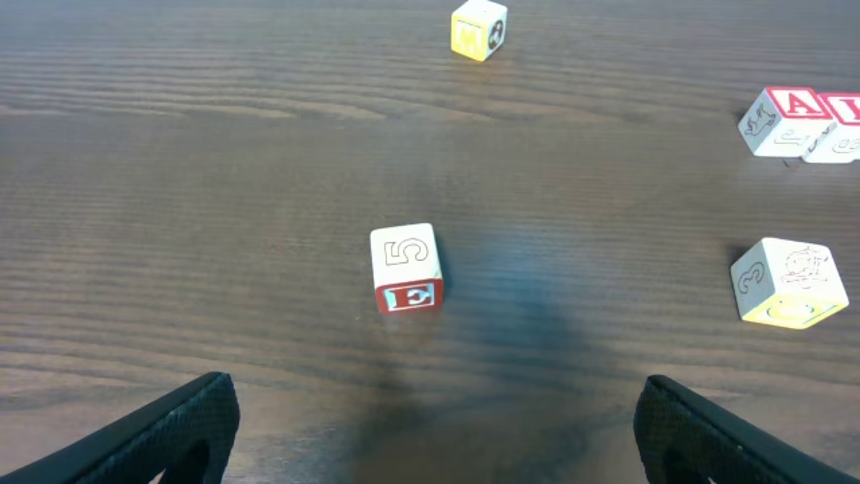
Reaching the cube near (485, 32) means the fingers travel 3.7 cm to the right, 7.0 cm up and 27.4 cm forward.
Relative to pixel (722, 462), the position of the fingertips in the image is higher.
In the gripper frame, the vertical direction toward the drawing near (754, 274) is down.
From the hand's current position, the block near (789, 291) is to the right.
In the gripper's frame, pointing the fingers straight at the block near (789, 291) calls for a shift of 15.7 cm to the right and 3.0 cm down.
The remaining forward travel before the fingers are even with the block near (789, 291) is 9.1 cm.
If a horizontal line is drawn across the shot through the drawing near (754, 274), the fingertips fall below it.
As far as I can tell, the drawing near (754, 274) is 20.7 cm from the camera.
